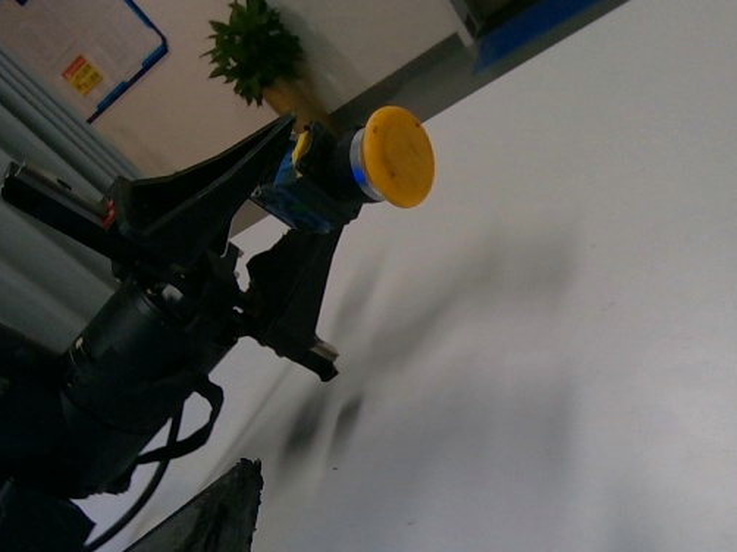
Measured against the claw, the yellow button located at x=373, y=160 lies left.
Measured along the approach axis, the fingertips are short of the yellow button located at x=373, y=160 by 0.139 metres.
